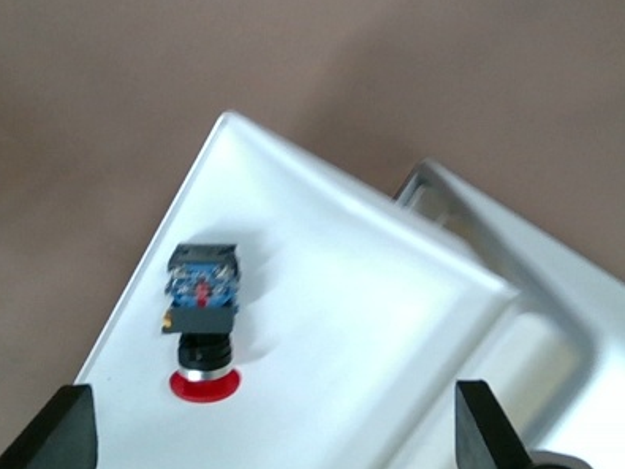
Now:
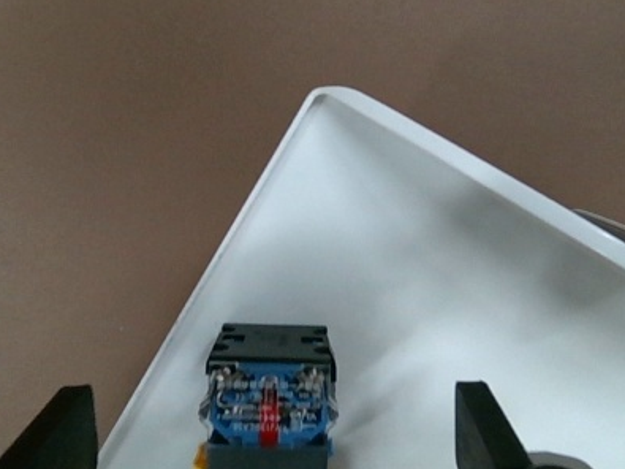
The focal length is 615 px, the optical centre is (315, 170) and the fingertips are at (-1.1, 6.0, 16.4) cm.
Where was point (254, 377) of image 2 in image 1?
[192, 272]
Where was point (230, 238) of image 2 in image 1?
[175, 204]
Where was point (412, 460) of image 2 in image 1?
[288, 316]
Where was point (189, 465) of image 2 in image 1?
[161, 319]
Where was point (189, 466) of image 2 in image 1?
[161, 320]
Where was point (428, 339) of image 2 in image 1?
[296, 249]
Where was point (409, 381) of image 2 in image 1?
[285, 272]
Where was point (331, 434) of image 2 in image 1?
[237, 301]
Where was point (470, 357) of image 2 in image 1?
[320, 259]
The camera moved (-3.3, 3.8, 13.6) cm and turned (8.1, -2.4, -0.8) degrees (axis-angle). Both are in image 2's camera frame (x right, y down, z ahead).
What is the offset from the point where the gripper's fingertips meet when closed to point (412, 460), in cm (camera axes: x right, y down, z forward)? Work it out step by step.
Same point in image 1: (288, 316)
Lens distortion: small
Without the rotation = (288, 316) rotated by (-8.1, 2.4, 0.8) degrees = (310, 411)
Parallax in x = 310 - 412 = -102 px
Pixels from centre = 310 - 315 = -5 px
Depth = (focal length · move right - pixels from centre · move ahead) / parallax = (615 · (-3.3) - (-5) · 13.6) / (-102) = (-2029.5 - (-68)) / (-102) = -1961.5 / (-102) = 19.2 cm
Right of the camera = (x - centre x) · depth / focal length = (412 - 315) · 19.2 / 615 = 3.0 cm
Down from the camera = (y - centre y) · depth / focal length = (460 - 170) · 19.2 / 615 = 9.1 cm
Offset = (right, down, depth) - fingertips = (3.0, 9.1, 19.2) - (-1.1, 6.0, 16.4) = (4.1, 3.1, 2.8) cm
Between the fingers? no
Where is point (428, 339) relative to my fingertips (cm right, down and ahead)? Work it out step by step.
Same point in image 1: (296, 249)
Lens distortion: small
Without the rotation = (296, 249) rotated by (-8.1, 2.4, 0.8) degrees = (320, 339)
Parallax in x = 320 - 428 = -108 px
Pixels from centre = 320 - 315 = 5 px
Depth = (focal length · move right - pixels from centre · move ahead) / parallax = (615 · (-3.3) - 5 · 13.6) / (-108) = (-2029.5 - 68) / (-108) = -2097.5 / (-108) = 19.4 cm
Right of the camera = (x - centre x) · depth / focal length = (428 - 315) · 19.4 / 615 = 3.6 cm
Down from the camera = (y - centre y) · depth / focal length = (339 - 170) · 19.4 / 615 = 5.3 cm
Offset = (right, down, depth) - fingertips = (3.6, 5.3, 19.4) - (-1.1, 6.0, 16.4) = (4.7, -0.7, 3.0) cm
Between the fingers? no
